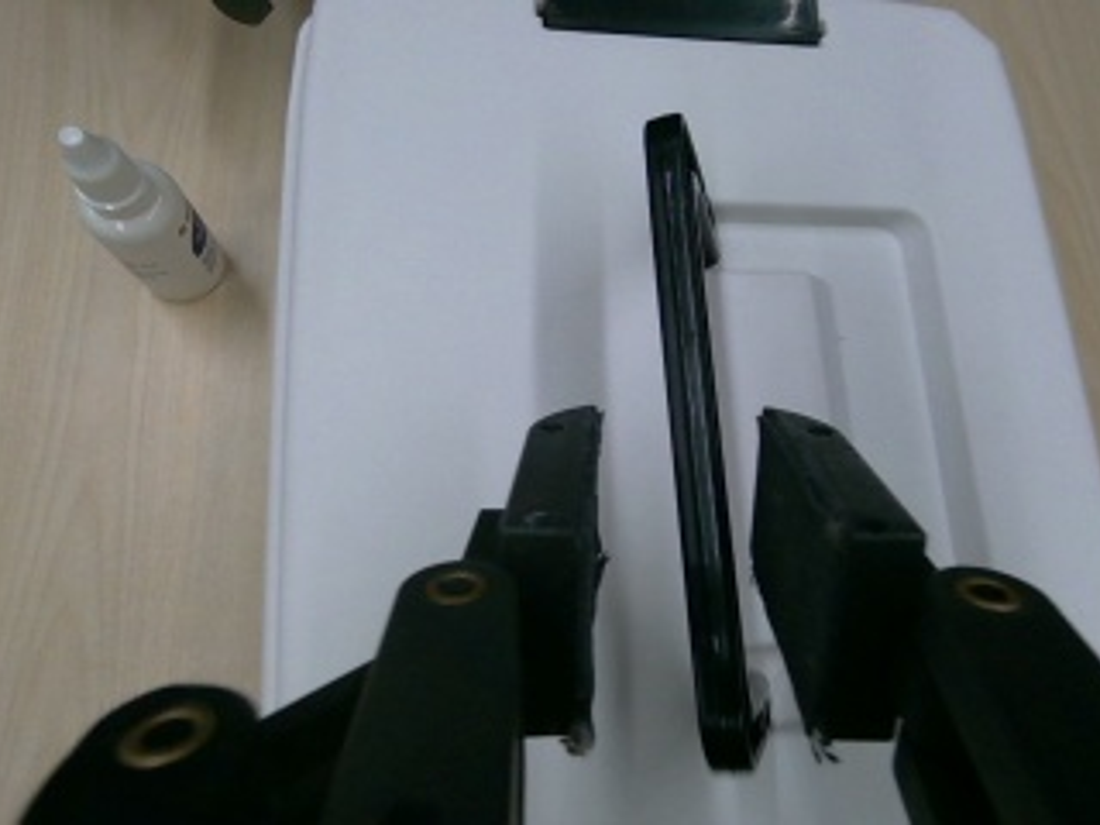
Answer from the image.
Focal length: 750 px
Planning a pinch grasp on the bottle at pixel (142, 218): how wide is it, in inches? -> 1 in
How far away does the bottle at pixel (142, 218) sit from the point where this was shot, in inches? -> 9 in
